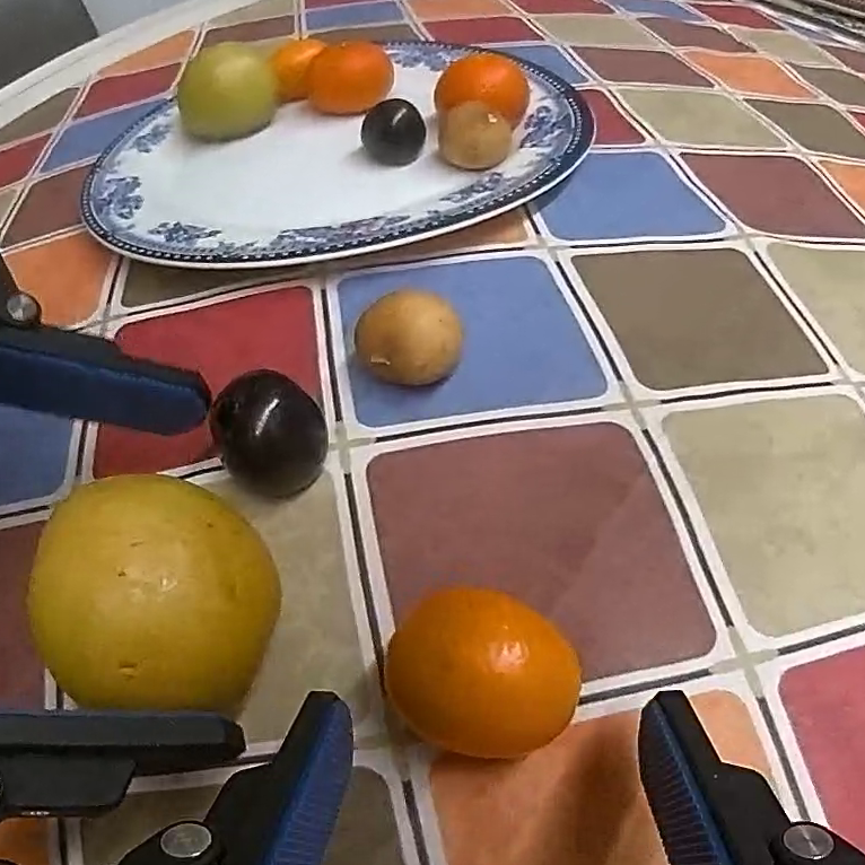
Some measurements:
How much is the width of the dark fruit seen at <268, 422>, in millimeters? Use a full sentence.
Width-wise, the dark fruit seen at <268, 422> comes in at 25 mm.
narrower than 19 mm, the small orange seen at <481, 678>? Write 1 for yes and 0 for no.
0
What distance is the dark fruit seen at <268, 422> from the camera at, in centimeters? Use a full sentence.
From the viewpoint of this photo, the dark fruit seen at <268, 422> is 14.7 cm away.
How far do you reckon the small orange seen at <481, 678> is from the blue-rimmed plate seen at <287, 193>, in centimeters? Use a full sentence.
The Euclidean distance from the small orange seen at <481, 678> to the blue-rimmed plate seen at <287, 193> measures 20.9 cm.
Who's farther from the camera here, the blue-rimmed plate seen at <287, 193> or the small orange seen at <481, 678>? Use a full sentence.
In this photo, of the blue-rimmed plate seen at <287, 193> and the small orange seen at <481, 678>, the more distant one is the blue-rimmed plate.
